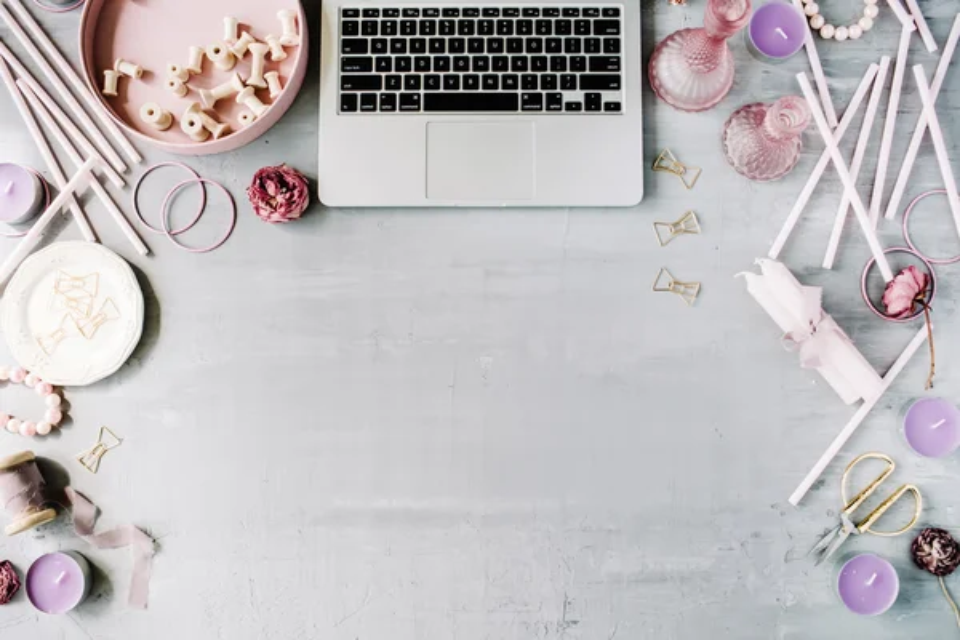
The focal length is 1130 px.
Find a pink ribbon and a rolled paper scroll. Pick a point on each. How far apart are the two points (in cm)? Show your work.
Pink ribbon: at (117, 543), depth ≈ 103.6 cm
Rolled paper scroll: at (813, 332), depth ≈ 101.8 cm
Difference across the image ≈ 66.3 cm
Depth difference = 103.6 - 101.8 = 1.8 cm
Straight-line distance = √(difference across the image² + depth difference²) = √(66.3² + 1.8²) = 66.3 cm
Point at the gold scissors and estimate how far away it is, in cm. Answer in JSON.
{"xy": [874, 516], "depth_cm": 103.1}
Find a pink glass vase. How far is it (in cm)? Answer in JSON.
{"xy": [767, 138], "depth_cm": 103.4}
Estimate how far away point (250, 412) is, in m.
1.04
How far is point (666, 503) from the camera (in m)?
1.03
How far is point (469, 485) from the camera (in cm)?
103.7
